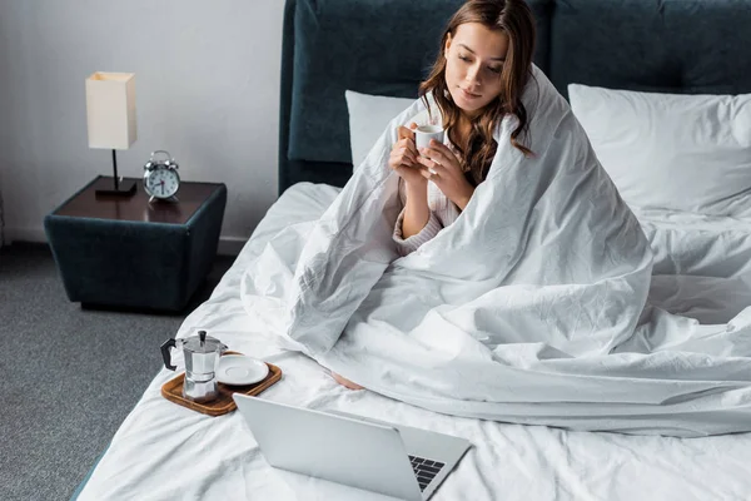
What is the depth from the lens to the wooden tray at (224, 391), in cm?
187.4
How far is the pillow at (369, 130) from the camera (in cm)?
313.7
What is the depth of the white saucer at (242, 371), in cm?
196.0
